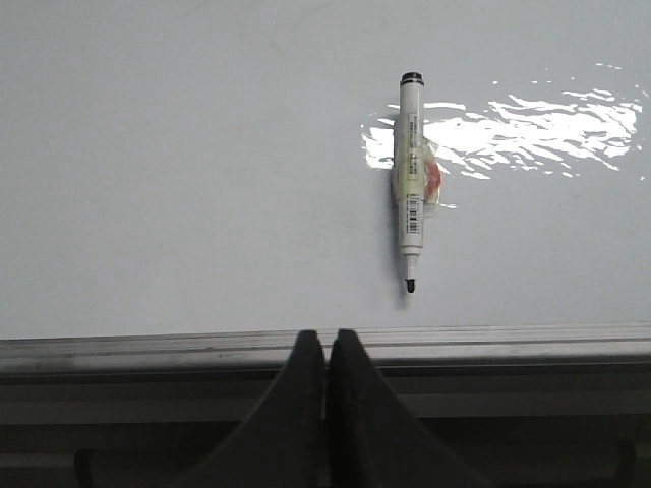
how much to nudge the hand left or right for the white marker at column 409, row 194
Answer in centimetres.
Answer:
Maybe 5.3 cm right.
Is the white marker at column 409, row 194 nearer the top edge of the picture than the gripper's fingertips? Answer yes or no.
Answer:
Yes.
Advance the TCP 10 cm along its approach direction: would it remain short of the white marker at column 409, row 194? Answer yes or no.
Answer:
Yes
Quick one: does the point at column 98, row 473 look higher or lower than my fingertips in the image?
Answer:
The point at column 98, row 473 is lower in the image.
